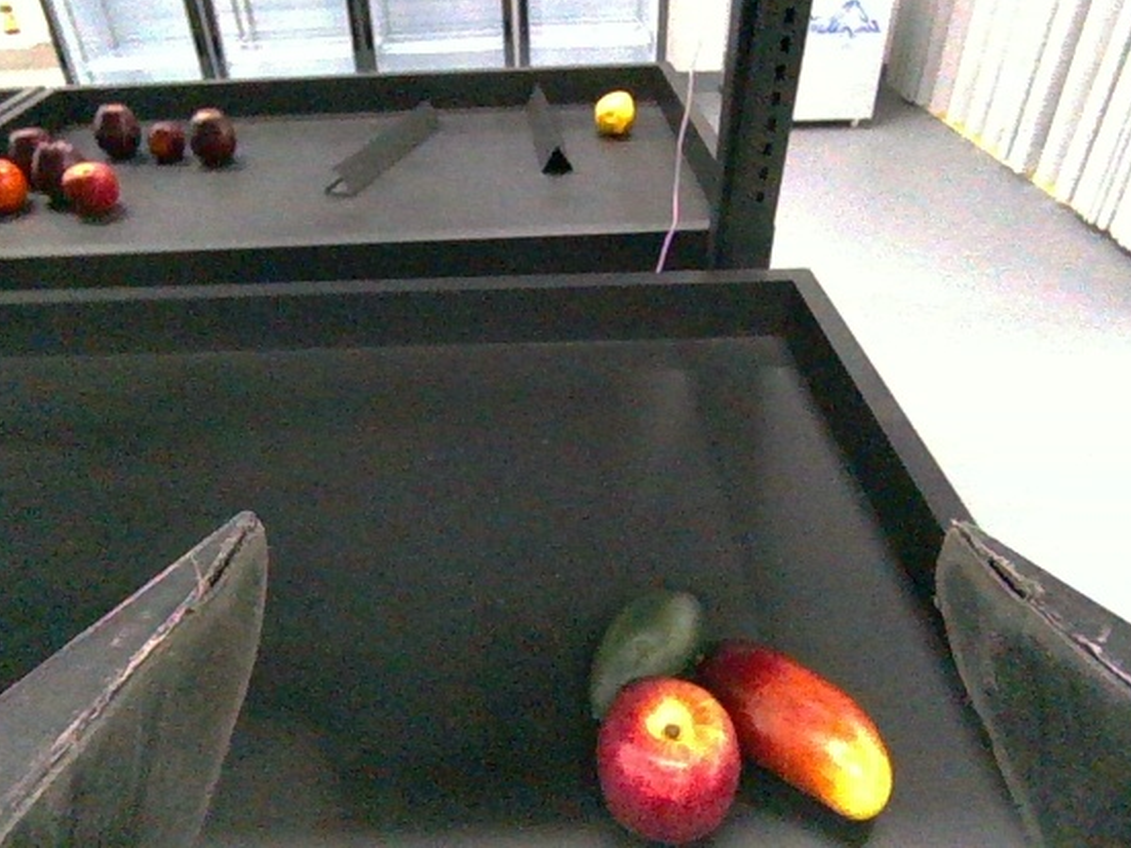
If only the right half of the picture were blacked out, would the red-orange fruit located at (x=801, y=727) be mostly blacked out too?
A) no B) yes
B

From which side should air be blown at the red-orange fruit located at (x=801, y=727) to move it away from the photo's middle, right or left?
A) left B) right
A

